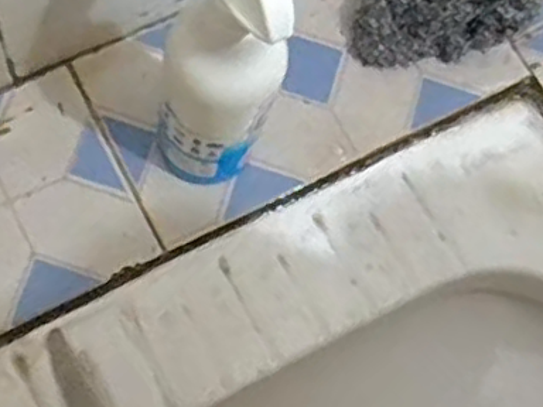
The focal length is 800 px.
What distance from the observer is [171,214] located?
1.720 feet

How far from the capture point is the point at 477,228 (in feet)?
1.840

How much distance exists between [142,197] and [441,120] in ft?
0.714

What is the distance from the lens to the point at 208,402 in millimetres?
495

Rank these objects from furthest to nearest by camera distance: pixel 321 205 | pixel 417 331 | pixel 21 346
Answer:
pixel 417 331 → pixel 321 205 → pixel 21 346

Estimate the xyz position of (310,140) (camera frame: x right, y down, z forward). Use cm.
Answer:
(2.5, -4.3, 55.7)

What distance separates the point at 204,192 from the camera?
53.2 cm

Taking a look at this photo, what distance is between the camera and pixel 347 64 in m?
0.574

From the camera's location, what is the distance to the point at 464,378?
0.602 metres

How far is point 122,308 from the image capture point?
504 mm

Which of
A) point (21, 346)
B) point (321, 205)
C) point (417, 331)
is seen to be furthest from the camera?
point (417, 331)

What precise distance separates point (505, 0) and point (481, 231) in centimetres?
15.6

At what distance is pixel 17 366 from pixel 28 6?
0.218m

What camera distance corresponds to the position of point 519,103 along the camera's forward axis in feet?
1.935

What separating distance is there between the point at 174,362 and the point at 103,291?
6.3 centimetres

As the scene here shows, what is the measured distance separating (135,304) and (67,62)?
17.5 centimetres

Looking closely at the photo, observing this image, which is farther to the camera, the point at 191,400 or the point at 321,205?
the point at 321,205

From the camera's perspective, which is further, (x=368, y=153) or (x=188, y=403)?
(x=368, y=153)

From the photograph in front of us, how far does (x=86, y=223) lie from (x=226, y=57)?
6.87 inches

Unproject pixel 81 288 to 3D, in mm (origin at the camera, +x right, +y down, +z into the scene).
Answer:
(-121, 54, 501)

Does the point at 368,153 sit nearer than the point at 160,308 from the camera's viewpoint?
No

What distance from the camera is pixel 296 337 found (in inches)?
20.30

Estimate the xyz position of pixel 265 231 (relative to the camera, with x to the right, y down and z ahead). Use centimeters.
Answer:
(-0.5, 1.8, 53.4)
